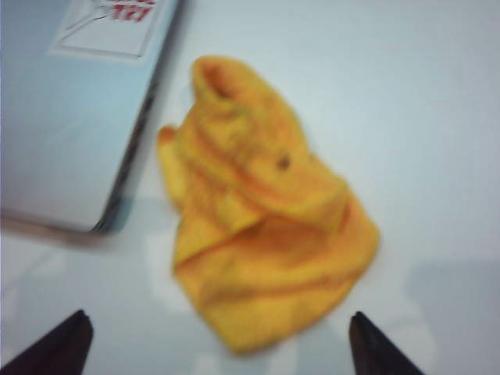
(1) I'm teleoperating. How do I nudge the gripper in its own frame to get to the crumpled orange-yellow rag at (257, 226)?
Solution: right by 0.8 centimeters / down by 7.2 centimeters / forward by 13.6 centimeters
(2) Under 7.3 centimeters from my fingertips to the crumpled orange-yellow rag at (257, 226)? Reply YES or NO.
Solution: NO
